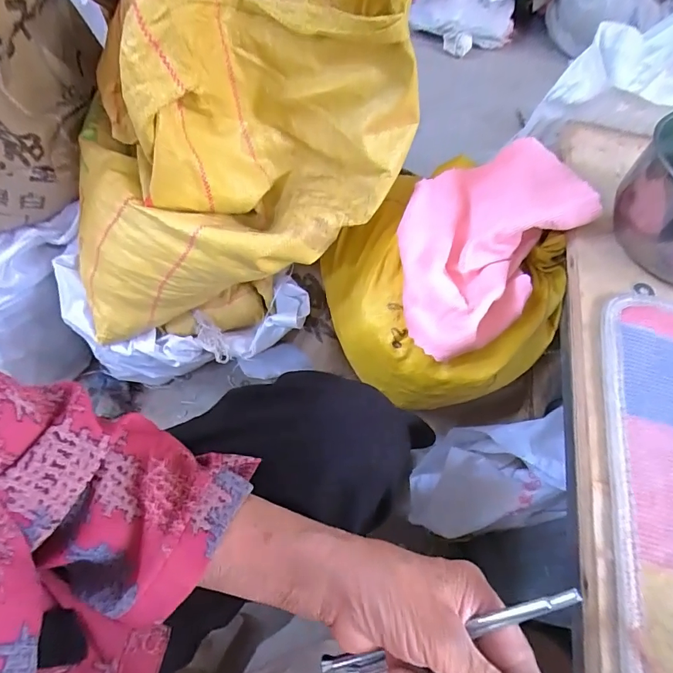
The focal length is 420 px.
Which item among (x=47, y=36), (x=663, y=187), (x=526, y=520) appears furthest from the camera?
(x=526, y=520)

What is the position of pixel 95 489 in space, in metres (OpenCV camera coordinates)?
(-0.154, 0.098, 0.270)

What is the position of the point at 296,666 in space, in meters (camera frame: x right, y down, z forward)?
(-0.035, 0.291, 0.374)

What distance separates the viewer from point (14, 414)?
0.250 m

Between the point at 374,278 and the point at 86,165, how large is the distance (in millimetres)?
326

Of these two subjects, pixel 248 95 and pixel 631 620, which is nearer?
pixel 631 620

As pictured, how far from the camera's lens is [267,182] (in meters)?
0.472

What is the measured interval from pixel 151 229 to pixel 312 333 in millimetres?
242

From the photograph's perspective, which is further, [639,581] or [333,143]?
[333,143]

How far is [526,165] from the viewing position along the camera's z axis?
1.542ft

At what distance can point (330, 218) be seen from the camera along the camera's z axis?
1.411 ft

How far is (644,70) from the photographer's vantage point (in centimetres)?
51.1

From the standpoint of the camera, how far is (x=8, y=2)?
34.8 cm

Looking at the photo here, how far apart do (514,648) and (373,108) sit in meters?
0.462

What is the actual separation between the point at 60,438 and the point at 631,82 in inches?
27.98

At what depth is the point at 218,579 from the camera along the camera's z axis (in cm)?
26.3

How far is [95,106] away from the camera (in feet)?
1.505

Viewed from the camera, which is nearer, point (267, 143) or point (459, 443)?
point (267, 143)

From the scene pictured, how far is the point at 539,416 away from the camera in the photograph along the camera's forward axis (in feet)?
1.689

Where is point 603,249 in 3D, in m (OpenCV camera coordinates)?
(0.271, -0.088, 0.430)

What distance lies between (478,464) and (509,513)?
0.070 meters

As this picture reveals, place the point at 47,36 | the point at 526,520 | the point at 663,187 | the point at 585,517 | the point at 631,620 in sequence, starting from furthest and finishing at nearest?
the point at 526,520 → the point at 47,36 → the point at 663,187 → the point at 585,517 → the point at 631,620

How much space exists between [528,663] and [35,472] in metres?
0.301
